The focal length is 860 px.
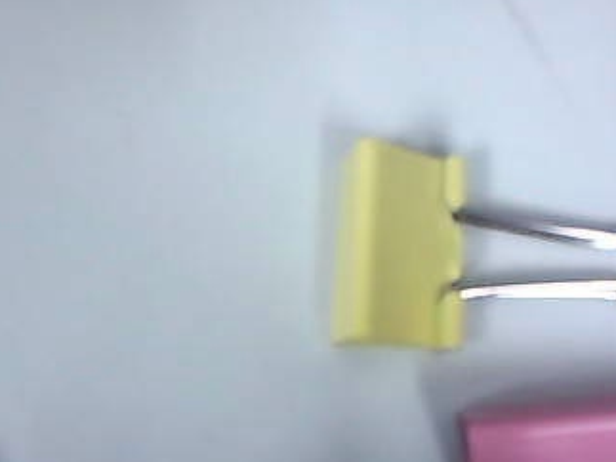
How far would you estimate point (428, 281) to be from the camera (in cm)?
10.0

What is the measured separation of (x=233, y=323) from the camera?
0.106 metres

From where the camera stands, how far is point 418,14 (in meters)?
0.112

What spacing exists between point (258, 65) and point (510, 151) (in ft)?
0.111

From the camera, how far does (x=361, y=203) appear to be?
0.101 meters

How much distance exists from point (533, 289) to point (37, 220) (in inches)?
2.47

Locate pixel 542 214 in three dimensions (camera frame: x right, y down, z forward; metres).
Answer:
(0.029, -0.002, 0.105)

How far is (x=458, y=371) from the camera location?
0.103 metres

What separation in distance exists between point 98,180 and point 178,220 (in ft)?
0.039

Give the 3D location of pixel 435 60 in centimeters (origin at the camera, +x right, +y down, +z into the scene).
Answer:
(1.6, -2.2, 11.1)

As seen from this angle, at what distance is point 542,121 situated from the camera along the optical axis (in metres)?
0.108

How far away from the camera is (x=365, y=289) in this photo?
9.8 centimetres

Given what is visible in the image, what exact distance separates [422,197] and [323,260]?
0.015 m

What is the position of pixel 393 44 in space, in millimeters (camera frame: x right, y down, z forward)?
(11, -24, 111)

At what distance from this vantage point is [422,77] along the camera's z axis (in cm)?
11.0

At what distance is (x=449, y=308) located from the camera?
3.98 inches

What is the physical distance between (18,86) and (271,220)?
38mm
